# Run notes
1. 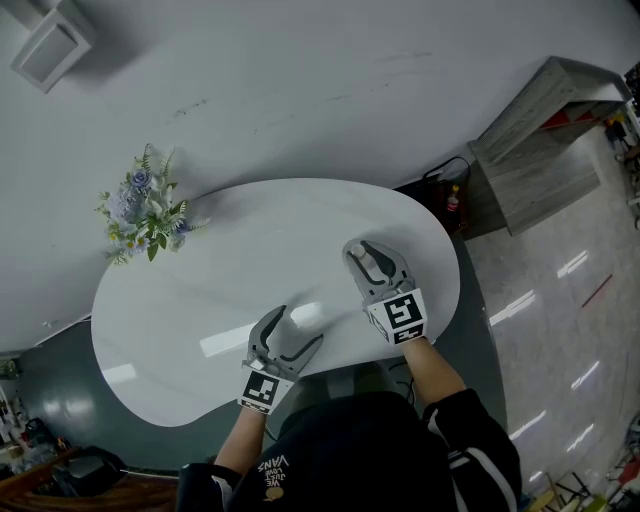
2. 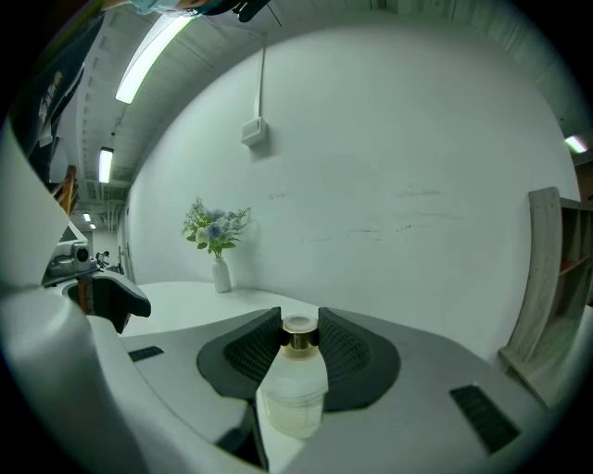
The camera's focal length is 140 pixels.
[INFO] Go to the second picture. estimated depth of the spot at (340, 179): 39 centimeters
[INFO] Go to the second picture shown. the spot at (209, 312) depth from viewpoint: 35 centimeters
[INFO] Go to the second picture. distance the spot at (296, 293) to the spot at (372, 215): 34 centimeters
